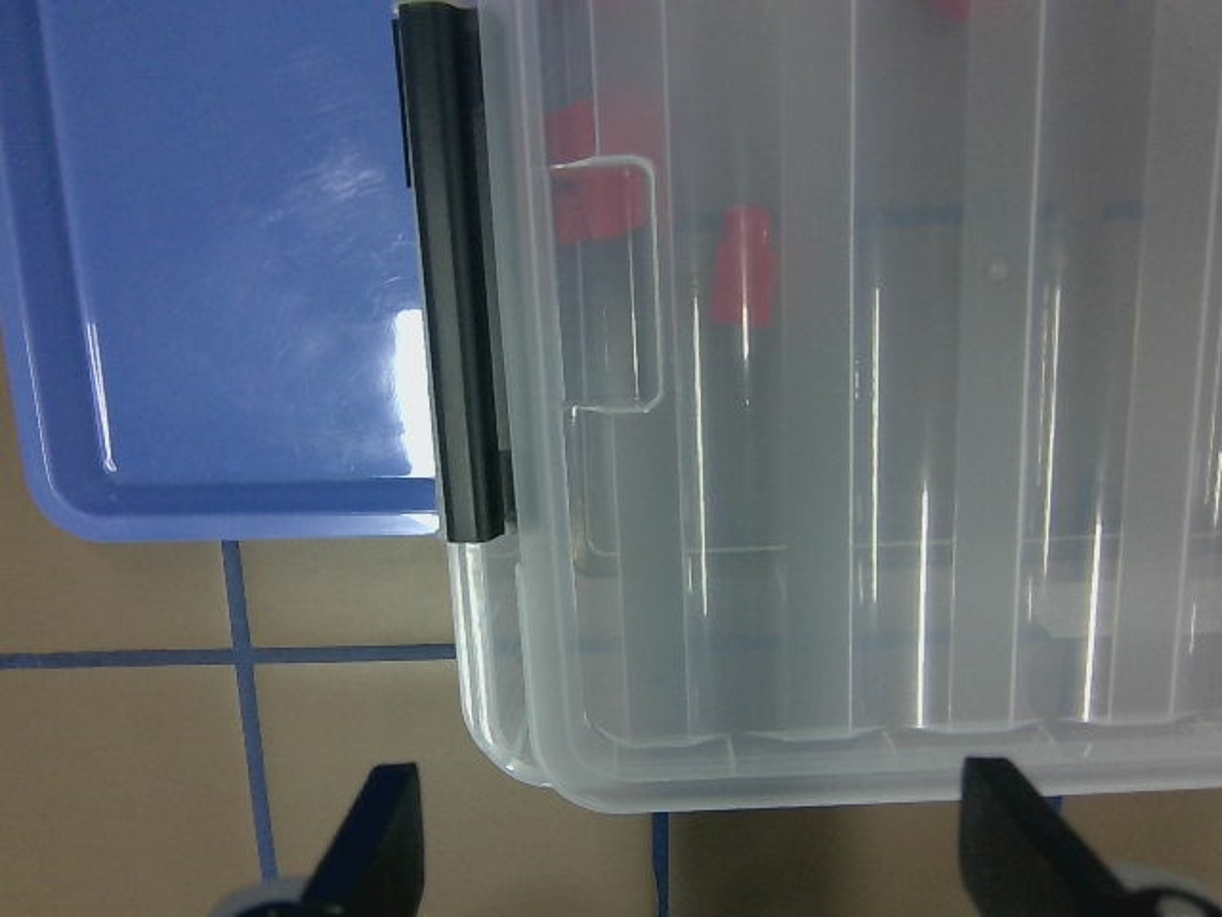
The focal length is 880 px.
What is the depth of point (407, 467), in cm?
48.6
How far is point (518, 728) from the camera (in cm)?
33.0
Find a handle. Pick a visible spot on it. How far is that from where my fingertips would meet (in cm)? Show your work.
Where the fingertips would meet: pixel (684, 779), depth ≈ 16.0 cm
Handle: pixel (455, 270), depth ≈ 28.8 cm
Forward = object depth − fingertip depth = 28.8 − 16.0 = 12.8 cm
Right of the fingertips ≈ -6.5 cm
Down from the fingertips ≈ -11.9 cm
Distance = √(forward² + right² + down²) = √(12.8² + (-6.5)² + (-11.9)²) = 18.6 cm
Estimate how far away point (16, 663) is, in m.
0.51
